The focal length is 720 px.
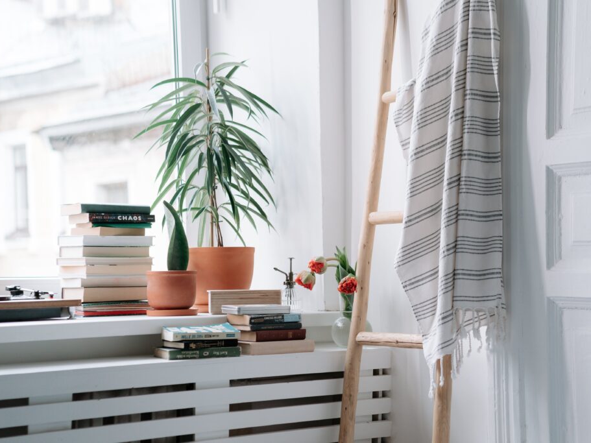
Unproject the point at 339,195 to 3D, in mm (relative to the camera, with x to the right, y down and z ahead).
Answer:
(141, -83, 2295)

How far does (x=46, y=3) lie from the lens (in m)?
2.52

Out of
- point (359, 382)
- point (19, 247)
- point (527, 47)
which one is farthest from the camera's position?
point (19, 247)

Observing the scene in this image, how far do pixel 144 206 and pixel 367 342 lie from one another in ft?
2.68

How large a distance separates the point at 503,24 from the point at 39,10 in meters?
1.64

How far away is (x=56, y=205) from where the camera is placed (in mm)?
2519

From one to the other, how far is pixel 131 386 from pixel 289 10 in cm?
137

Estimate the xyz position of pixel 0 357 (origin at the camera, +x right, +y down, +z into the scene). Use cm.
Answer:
(-73, 34, 177)

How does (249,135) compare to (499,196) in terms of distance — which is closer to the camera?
(499,196)

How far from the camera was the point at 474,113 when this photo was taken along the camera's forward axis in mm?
1619

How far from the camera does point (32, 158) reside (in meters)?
2.50

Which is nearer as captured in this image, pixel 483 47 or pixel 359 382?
pixel 483 47

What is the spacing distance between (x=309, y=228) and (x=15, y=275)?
3.32 ft

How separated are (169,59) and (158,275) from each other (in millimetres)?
1062

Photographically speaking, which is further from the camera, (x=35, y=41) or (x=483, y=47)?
(x=35, y=41)

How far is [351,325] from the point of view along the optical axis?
6.52 ft

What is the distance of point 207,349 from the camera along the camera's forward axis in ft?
5.92

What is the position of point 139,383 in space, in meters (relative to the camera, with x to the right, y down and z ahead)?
(-0.37, 0.39, 1.70)

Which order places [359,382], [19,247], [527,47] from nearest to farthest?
[527,47], [359,382], [19,247]

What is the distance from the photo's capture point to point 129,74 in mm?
2659

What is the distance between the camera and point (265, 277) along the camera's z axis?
2563mm

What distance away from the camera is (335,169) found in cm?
229

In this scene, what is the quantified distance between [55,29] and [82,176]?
0.53 meters
